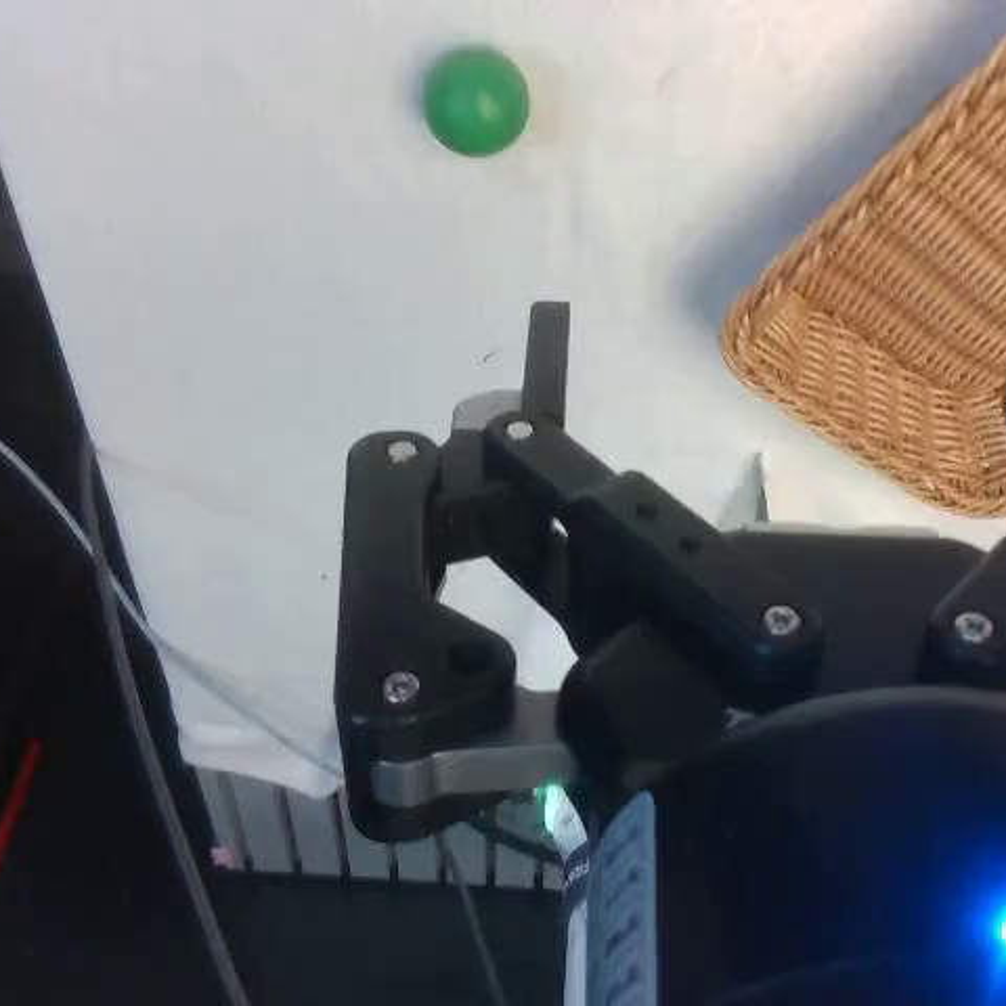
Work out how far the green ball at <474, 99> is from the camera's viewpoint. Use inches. Estimated at 20.5 in.
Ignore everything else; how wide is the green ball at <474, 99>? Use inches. Best guess: 1.7 in.
